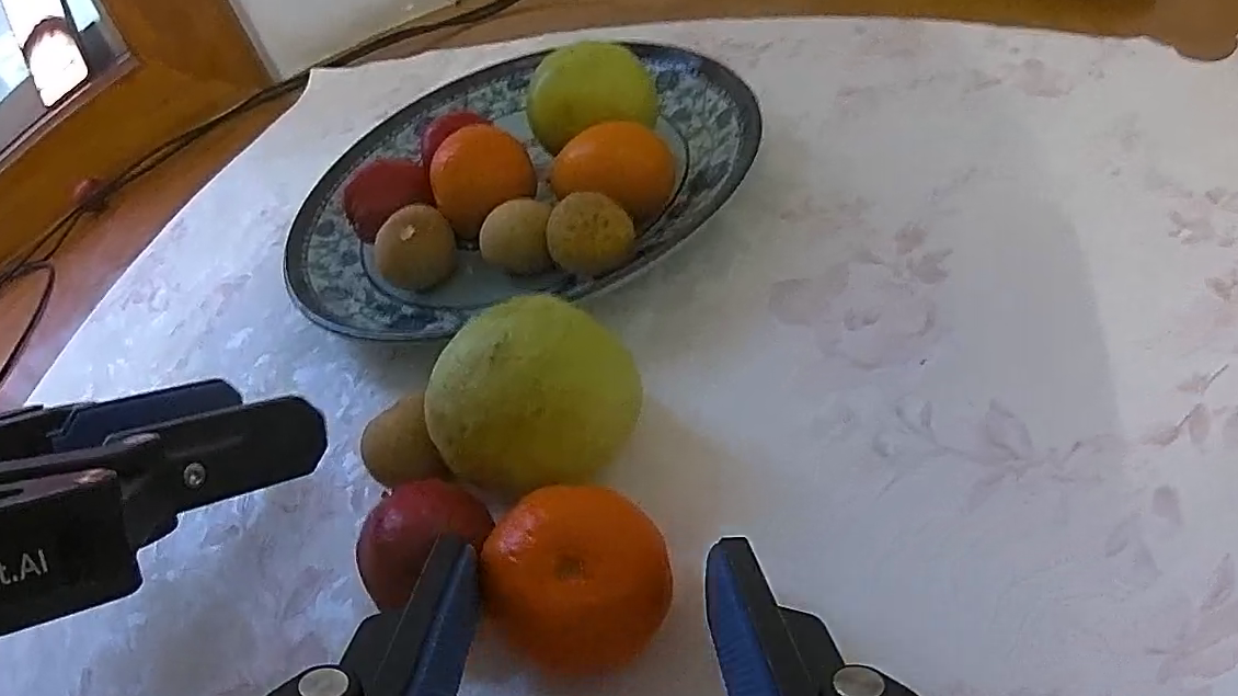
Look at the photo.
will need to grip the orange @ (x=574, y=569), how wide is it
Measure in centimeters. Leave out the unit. 3.4
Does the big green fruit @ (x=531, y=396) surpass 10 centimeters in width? Nope
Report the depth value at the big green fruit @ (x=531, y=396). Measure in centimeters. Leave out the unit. 13.2
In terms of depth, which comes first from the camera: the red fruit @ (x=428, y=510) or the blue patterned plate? red fruit
